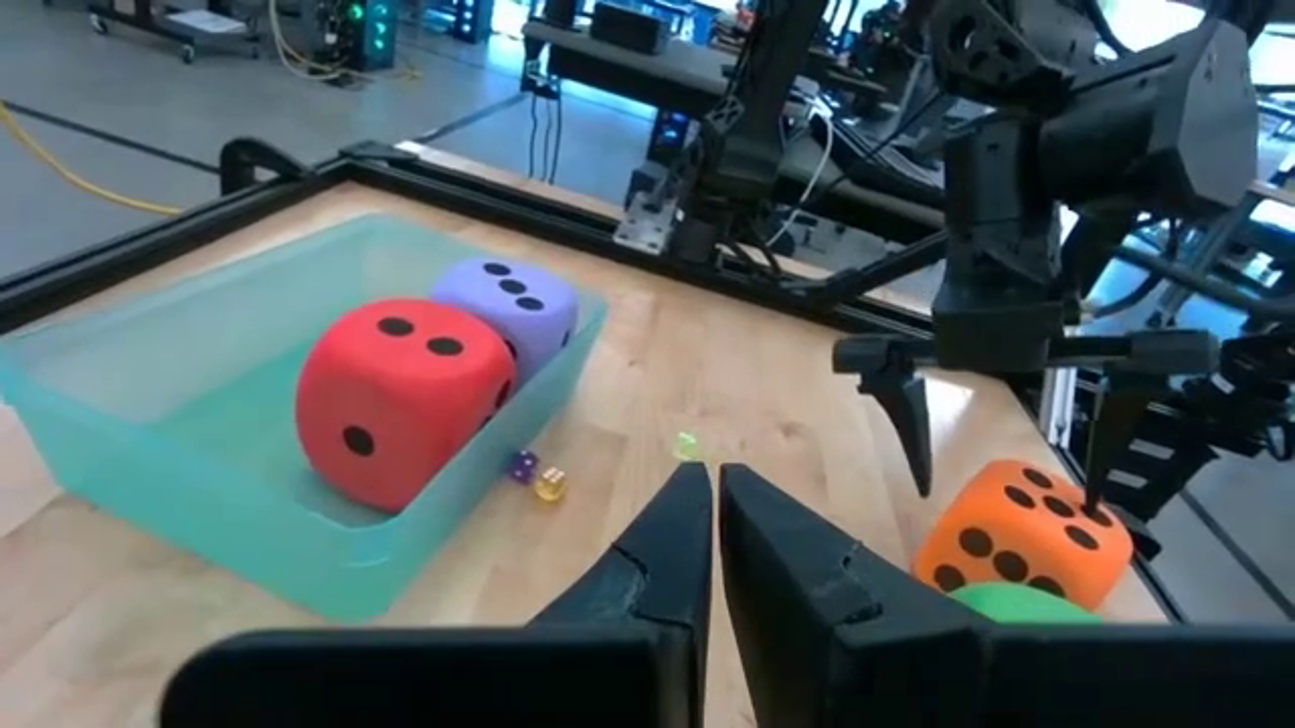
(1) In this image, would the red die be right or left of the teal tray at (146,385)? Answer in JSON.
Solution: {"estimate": "right"}
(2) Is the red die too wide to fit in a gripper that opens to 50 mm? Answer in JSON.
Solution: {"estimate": true}
